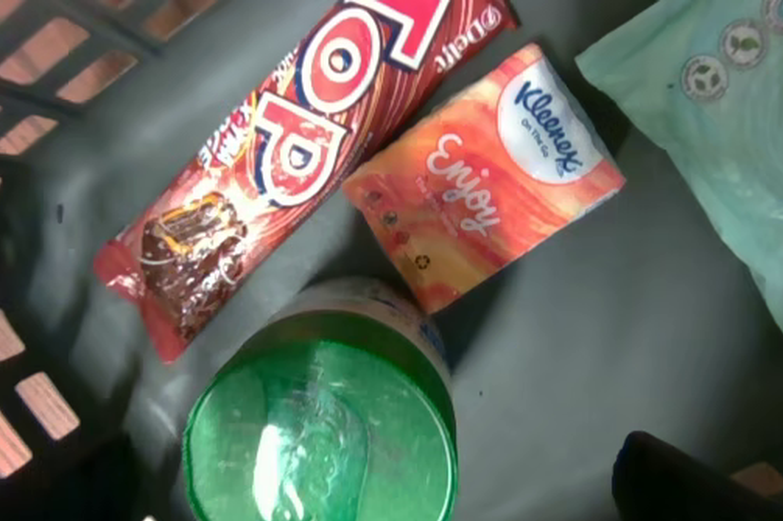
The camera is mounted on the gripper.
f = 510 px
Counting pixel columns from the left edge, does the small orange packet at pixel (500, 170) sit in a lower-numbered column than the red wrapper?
No.
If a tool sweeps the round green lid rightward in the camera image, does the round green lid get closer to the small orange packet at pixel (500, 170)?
Yes.
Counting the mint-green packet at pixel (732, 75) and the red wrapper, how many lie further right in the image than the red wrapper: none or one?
One.
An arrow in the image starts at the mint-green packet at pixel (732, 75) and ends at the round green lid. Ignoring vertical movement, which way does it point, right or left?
Left.
